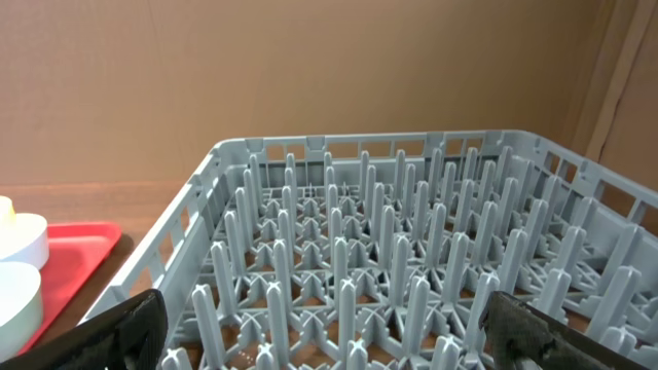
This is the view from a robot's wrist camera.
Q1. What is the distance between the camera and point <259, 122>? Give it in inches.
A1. 23.4 in

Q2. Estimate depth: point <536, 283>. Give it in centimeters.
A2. 35.2 cm

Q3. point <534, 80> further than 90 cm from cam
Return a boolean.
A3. False

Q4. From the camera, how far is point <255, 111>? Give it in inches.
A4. 23.1 in

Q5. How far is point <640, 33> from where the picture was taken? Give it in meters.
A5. 0.512 m

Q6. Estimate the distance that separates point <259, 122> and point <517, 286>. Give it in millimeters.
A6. 458 mm

